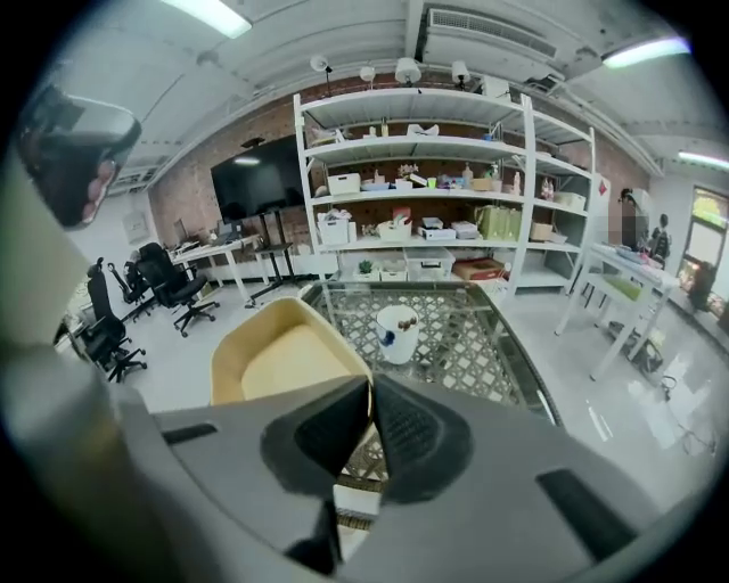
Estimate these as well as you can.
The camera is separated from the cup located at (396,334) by 27 cm.
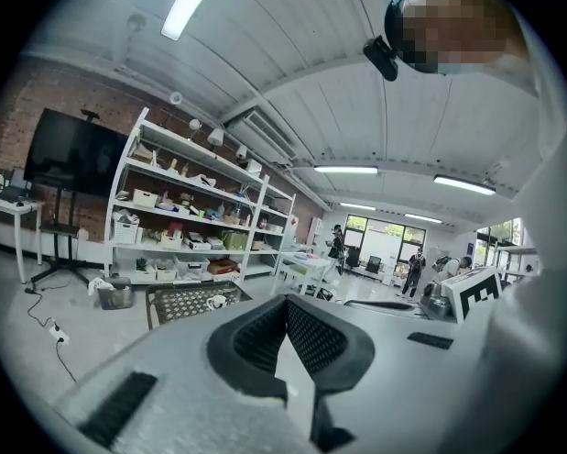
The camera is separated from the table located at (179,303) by 59 cm.
